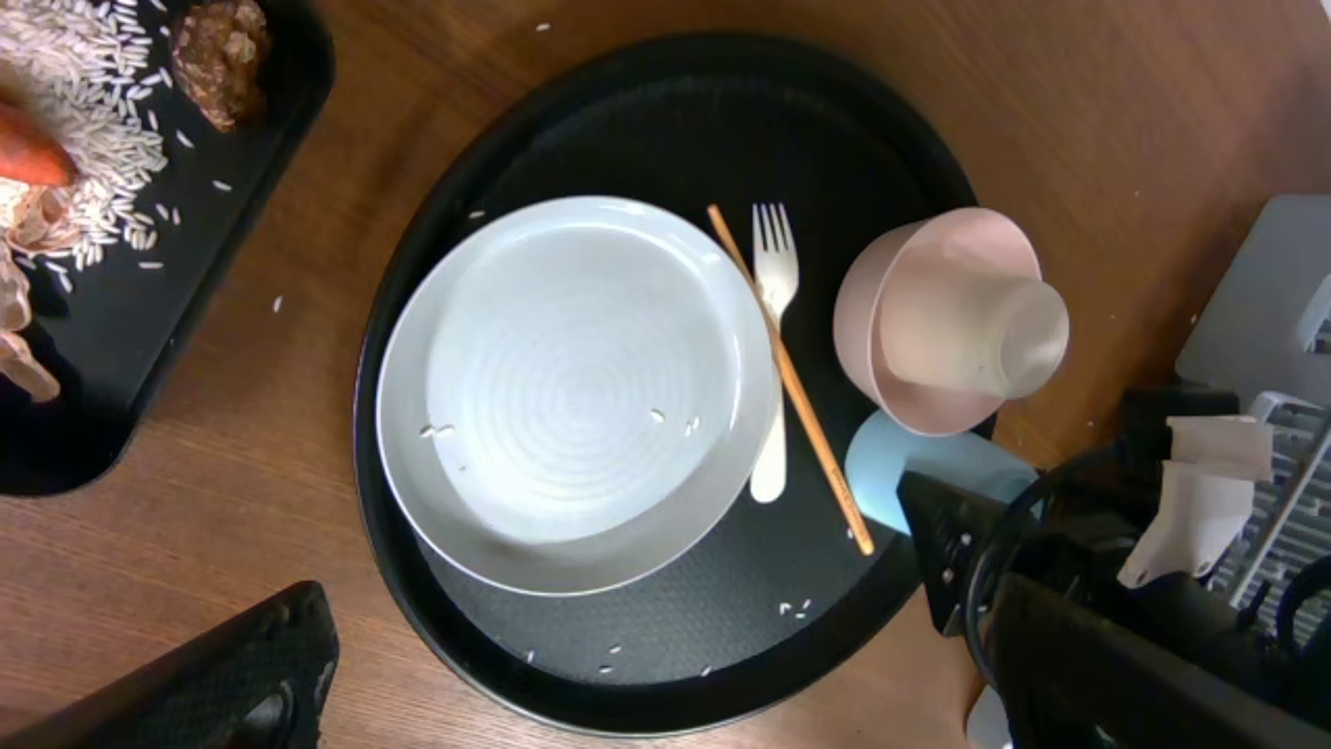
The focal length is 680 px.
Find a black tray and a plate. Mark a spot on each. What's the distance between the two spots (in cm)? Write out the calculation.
Black tray: at (737, 121), depth: about 32.6 cm
Plate: at (579, 388), depth: about 32.4 cm
Offset in the image plane: about 14.9 cm
Depth offset = 32.6 - 32.4 = 0.2 cm
Total distance = sqrt(offset in the image plane^2 + depth offset^2) = sqrt(14.9^2 + 0.2^2) = 14.9 cm
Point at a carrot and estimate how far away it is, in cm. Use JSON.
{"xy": [34, 159], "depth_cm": 21.8}
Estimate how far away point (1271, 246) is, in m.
0.506
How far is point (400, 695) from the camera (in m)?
0.326
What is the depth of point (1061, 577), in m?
0.272
